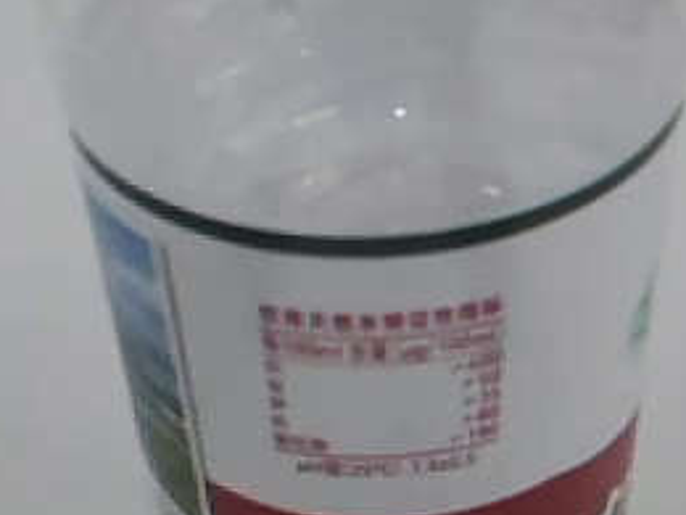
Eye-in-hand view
Question: For this image, is the camera closer to the point at (17,511) or not, when compared with the bottle at pixel (375,402)?
Answer: No

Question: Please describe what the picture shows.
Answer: The picture shows a blurry close-up of a transparent bottle against a plain grey background, with a mostly white label bearing a dark upper edge, a panel of small reddish text, a red band and a blue and green image at the left.

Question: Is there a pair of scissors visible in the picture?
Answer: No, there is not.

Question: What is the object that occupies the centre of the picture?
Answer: It is a clear bottle with a printed label.

Question: Is the point at (220,101) less than 8 centimetres out from the lens?
Answer: No

Question: Measure the bottle at pixel (375,402) to the point at (17,511), straight line. (in centimetres)
Answer: Going straight from the bottle at pixel (375,402) to the point at (17,511) covers 15 centimetres.

